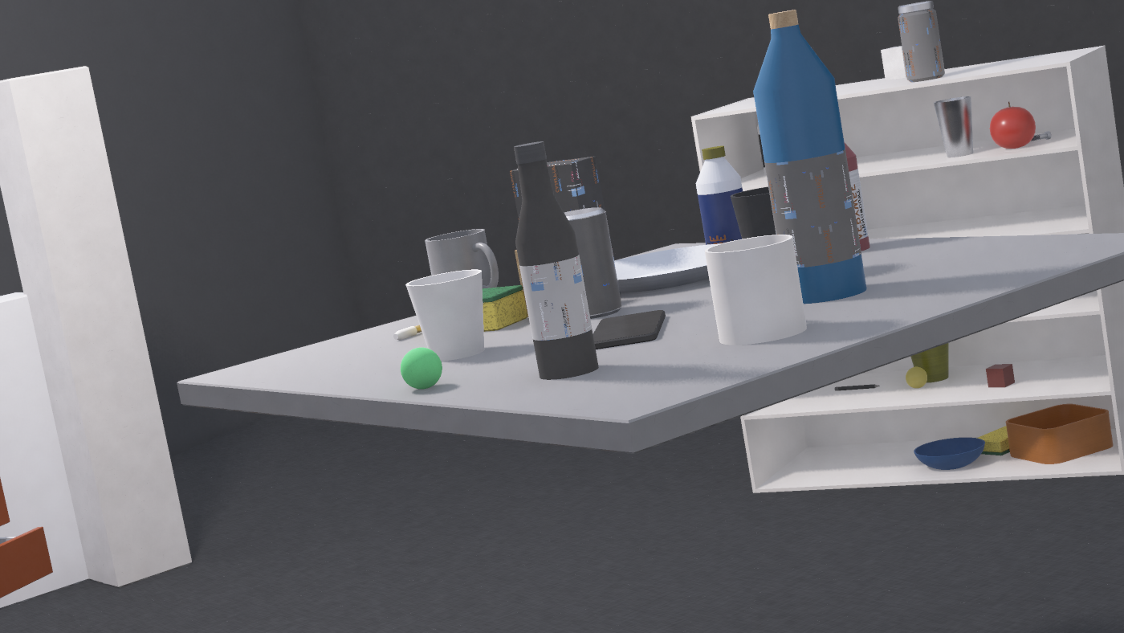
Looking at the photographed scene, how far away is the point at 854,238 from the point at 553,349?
0.393 meters

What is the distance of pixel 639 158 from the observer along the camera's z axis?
5.836 meters

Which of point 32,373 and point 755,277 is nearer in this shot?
point 755,277

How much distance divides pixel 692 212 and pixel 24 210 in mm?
2273

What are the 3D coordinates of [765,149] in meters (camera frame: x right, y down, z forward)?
(0.219, -0.180, 2.149)

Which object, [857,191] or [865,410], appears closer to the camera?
[857,191]

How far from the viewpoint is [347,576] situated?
3917mm

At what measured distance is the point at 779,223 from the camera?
2.157 m

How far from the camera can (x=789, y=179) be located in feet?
6.987

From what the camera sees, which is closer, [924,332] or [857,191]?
[924,332]

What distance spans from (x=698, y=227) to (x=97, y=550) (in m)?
2.249

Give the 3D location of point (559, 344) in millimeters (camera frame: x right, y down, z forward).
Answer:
(-2, 27, 1960)

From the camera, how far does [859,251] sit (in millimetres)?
2161

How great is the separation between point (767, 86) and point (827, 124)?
7.6cm

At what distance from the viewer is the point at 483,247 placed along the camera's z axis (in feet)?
8.313

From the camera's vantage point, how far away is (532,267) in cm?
195.3

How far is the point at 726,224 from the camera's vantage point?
2631 mm

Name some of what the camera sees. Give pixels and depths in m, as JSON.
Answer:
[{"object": "phone", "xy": [629, 329], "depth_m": 2.137}, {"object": "cup", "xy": [450, 312], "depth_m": 2.180}]
